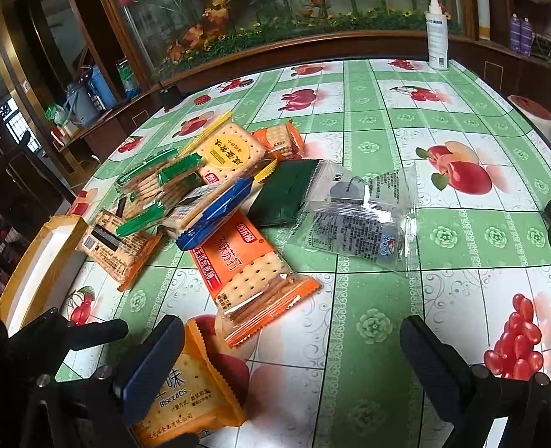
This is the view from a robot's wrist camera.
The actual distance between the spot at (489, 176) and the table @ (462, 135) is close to 3.1 inches.
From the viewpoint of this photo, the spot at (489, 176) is 7.3 inches away.
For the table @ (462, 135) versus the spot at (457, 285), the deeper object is the table @ (462, 135).
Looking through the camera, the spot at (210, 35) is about 40.5 inches away.
